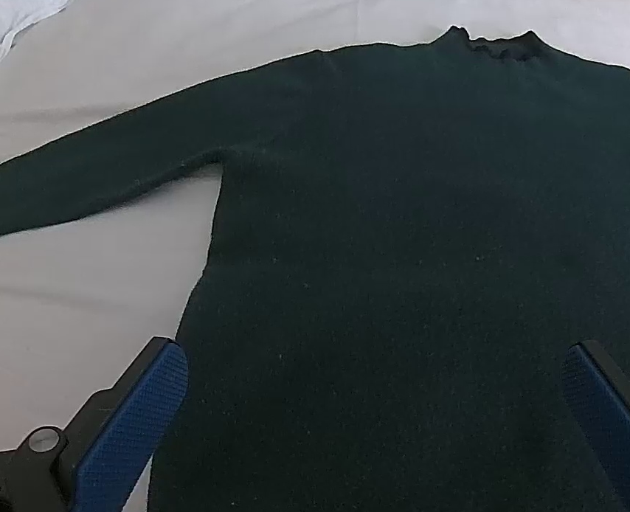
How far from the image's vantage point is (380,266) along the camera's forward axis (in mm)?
300

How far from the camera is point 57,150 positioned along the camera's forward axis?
0.452 meters

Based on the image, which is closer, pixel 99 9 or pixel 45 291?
pixel 45 291

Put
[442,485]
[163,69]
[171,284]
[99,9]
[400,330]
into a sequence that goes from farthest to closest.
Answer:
1. [99,9]
2. [163,69]
3. [171,284]
4. [400,330]
5. [442,485]

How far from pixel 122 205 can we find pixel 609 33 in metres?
0.723

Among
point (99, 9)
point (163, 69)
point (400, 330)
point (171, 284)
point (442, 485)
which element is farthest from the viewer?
point (99, 9)

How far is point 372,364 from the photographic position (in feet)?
0.835

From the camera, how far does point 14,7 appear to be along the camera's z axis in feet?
2.773

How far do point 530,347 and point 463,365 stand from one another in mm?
44

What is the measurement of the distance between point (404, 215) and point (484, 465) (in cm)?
18.4

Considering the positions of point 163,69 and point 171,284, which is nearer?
point 171,284

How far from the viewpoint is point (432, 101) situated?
417mm

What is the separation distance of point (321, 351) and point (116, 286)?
186 millimetres

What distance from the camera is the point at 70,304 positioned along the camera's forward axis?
34.0 cm

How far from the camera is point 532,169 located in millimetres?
342

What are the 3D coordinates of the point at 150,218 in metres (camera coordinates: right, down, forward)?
(-0.149, -0.031, 0.392)

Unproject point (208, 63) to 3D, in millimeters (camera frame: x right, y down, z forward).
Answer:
(-153, -259, 579)

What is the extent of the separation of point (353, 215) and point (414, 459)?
17.8cm

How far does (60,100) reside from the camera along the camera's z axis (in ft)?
1.907

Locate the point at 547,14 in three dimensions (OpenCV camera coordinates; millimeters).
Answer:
(372, -391, 595)

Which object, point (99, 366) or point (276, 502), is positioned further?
point (99, 366)

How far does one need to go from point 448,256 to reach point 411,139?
0.130m

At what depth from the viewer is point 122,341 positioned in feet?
1.021
